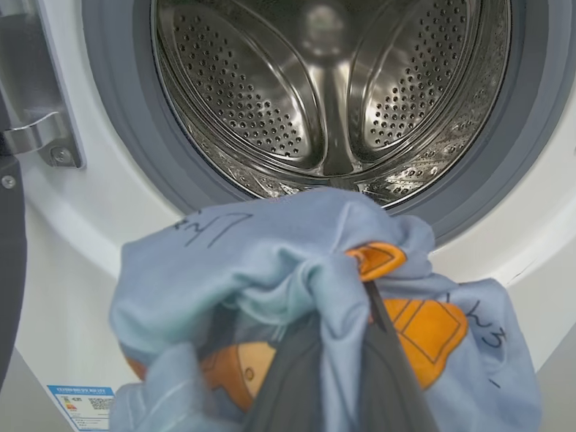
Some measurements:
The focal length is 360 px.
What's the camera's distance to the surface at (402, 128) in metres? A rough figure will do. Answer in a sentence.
The surface at (402, 128) sits about 0.61 m away.
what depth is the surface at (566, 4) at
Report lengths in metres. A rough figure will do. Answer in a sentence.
Its depth is about 0.20 m.
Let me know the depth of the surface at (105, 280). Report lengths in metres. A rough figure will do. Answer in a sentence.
Its depth is about 0.32 m.
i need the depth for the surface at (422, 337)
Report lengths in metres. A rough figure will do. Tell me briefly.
About 0.09 m from the camera.
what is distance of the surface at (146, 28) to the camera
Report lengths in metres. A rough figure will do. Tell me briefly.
Roughly 0.25 m from the viewpoint.
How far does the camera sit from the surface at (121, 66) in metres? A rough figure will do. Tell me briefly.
Close to 0.24 m.
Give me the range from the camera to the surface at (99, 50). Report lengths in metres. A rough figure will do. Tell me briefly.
About 0.23 m from the camera.
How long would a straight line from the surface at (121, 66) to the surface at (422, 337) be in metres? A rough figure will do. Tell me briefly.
0.24 m
